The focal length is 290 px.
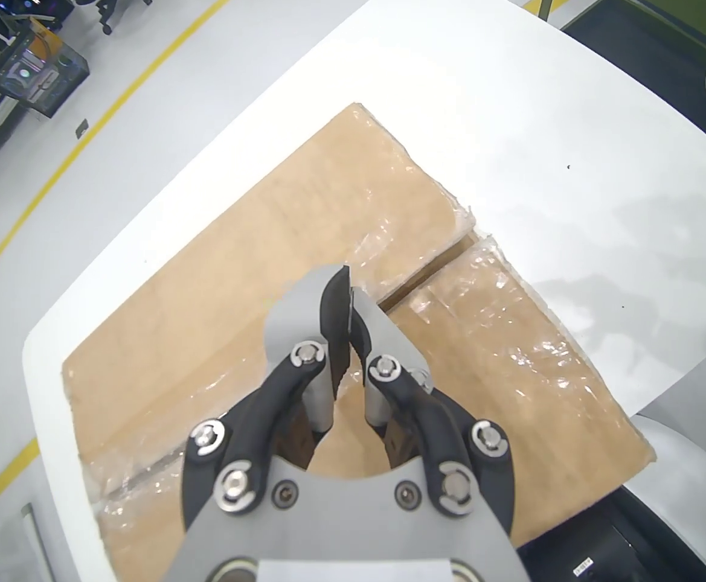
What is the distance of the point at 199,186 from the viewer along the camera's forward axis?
447 mm

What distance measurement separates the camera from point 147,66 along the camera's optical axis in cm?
165.3

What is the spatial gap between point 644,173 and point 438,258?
296mm

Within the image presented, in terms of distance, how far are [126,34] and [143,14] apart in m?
0.182

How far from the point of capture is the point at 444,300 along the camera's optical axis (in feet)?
0.502

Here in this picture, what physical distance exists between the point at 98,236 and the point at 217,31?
1307mm

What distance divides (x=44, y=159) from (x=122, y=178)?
97.9cm

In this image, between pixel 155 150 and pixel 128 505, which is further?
pixel 155 150

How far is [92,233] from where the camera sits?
1.477 metres

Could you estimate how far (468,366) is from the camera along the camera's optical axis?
14.5cm

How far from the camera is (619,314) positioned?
254 mm

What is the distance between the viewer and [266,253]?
0.621ft

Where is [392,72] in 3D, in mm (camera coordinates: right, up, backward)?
(54, 304, -392)

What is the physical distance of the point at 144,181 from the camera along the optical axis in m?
1.434

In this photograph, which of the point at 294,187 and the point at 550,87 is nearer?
the point at 294,187

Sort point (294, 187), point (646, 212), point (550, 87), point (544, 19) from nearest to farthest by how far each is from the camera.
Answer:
point (294, 187), point (646, 212), point (550, 87), point (544, 19)

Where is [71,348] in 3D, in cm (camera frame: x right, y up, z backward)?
(-47.0, -9.5, -45.1)

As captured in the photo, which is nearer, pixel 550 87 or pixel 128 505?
pixel 128 505

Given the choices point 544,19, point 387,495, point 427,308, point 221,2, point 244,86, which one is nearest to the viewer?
point 387,495

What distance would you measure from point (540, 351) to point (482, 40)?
1.406 ft

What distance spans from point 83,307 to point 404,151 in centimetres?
58.1

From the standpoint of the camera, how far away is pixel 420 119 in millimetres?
367

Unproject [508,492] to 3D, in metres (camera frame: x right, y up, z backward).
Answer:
(0.035, -0.046, -0.063)
